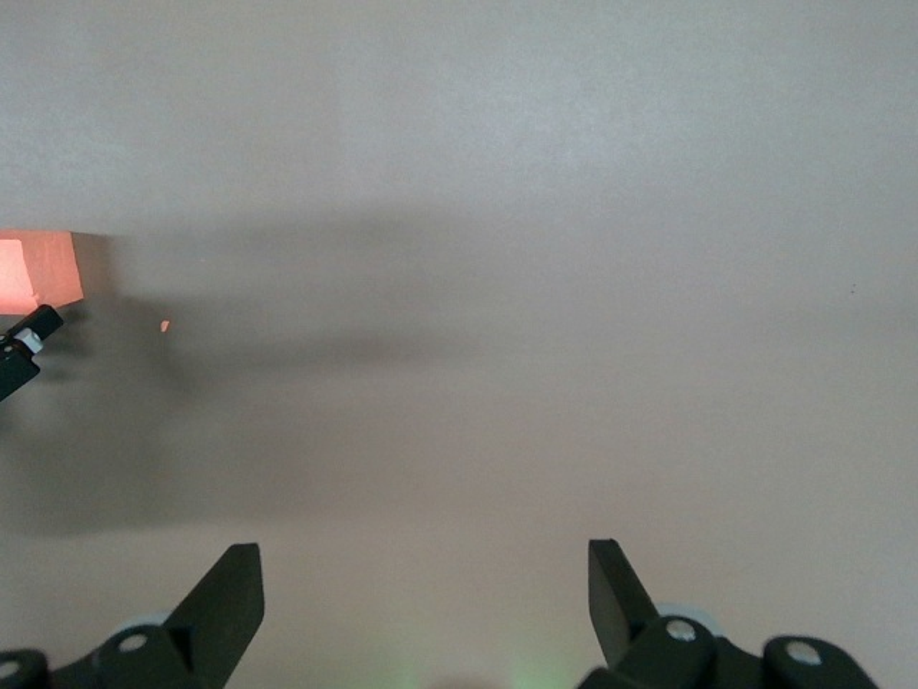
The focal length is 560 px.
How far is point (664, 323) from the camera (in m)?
0.531
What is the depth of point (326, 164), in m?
0.483
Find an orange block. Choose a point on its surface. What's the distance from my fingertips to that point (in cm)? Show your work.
Where the fingertips would meet: at (426, 549), depth ≈ 16.4 cm
Orange block: at (39, 273), depth ≈ 45.8 cm
Forward = object depth - fingertip depth = 45.8 - 16.4 = 29.4 cm
Right of the fingertips ≈ -34.2 cm
Down from the fingertips ≈ -12.1 cm
Total distance = √(forward² + right² + down²) = √(29.4² + (-34.2)² + (-12.1)²) = 46.7 cm
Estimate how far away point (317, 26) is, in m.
0.450
